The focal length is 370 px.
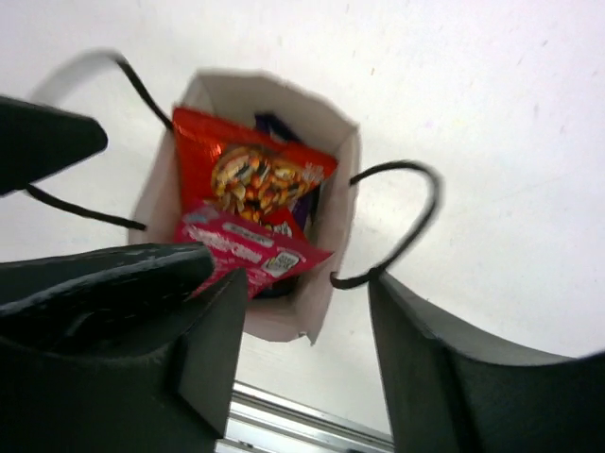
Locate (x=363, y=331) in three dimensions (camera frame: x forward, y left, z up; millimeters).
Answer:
(428, -61, -114)

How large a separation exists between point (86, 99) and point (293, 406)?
40.4cm

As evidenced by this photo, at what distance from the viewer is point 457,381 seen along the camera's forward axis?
6.2 centimetres

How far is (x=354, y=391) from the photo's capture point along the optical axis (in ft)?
1.404

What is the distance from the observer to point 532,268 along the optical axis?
1.481ft

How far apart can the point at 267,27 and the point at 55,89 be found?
0.235 metres

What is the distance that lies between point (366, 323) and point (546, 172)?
0.289m

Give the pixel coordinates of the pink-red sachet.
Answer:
(247, 247)

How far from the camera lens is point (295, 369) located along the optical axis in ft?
1.374

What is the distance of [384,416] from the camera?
0.432 meters

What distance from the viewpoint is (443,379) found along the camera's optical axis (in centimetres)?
6.8

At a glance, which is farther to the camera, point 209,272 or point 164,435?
point 209,272

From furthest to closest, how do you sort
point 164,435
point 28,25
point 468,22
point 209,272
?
1. point 468,22
2. point 28,25
3. point 209,272
4. point 164,435

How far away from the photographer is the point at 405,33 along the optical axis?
1.412ft

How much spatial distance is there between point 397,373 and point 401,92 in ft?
1.289

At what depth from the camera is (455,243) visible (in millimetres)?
440

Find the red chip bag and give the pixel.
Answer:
(250, 170)

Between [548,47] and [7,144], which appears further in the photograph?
[548,47]

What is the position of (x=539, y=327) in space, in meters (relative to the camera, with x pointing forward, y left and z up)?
(0.453, -0.282, -0.117)

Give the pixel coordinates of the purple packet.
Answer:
[274,123]
